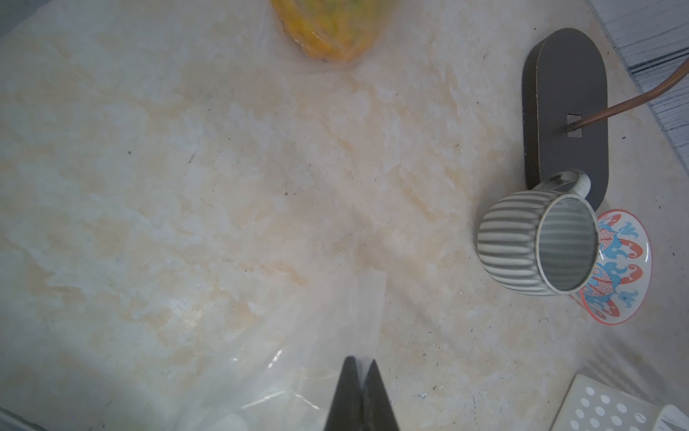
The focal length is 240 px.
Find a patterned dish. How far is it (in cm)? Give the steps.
Location: (611, 297)
Opposite edges: (597, 321), (636, 218)
Size in pixels = √((636 − 597)² + (321 − 218)²) = 110 px
Physical size ≈ 12.2 cm
Depth = focal length × physical size ÷ size in pixels = 240 × 12.2 ÷ 110 = 26.6 cm
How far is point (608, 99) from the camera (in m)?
0.330
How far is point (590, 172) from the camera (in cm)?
30.5
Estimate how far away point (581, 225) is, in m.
0.229
